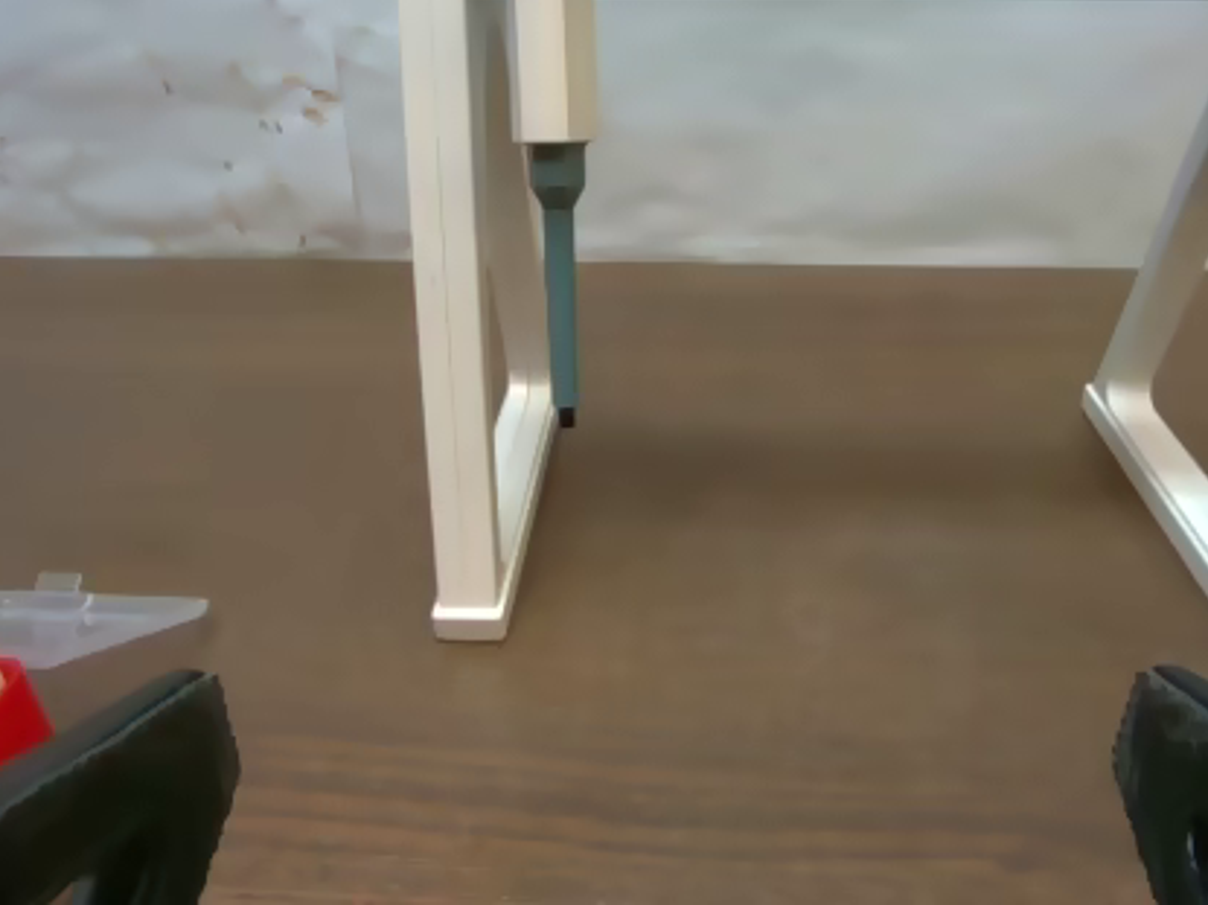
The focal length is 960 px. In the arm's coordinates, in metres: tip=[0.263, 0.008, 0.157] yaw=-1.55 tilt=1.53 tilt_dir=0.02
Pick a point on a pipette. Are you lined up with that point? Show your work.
Pipette: at (554, 178)
Where the gripper would land if it went straight down: below the picture
Offset right in the picture ~ -0.038 m
Offset up in the picture ~ 0.194 m
Picture right, in the arm's axes = (cos(yaw), sin(yaw)) = (cos(-1.55), sin(-1.55)) = (0.021, -1.000)
Picture up, in the arm's axes = (-sin(yaw), cos(yaw)) = (1.000, 0.021)
Move = offset right * picture right + offset up * picture up = -0.038 * (0.021, -1.000) + 0.194 * (1.000, 0.021) = (0.193, 0.042) m
Target = tip + move = (0.263, 0.008) + (0.193, 0.042) = (0.456, 0.050) m
Distance to move = sqrt(0.193**2 + 0.042**2) = 0.198 m
Lined up (within 0.02 m)? 0.198 >= 0.02, so no
